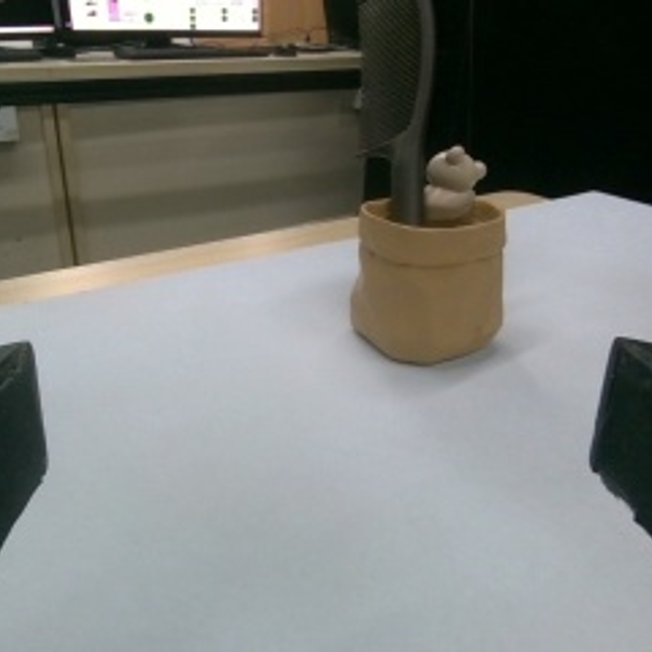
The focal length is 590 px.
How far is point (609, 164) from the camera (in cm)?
103.5
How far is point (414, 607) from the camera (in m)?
0.190
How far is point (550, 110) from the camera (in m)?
1.144
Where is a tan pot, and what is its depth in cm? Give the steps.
Location: (427, 289)
Endpoints: (357, 281), (501, 281)
Span in pixels = 501 - 357 = 144 px
True span ~ 7.6 cm
Distance = focal length * true span / span in pixels = 590 * 7.6 / 144 = 31.1 cm
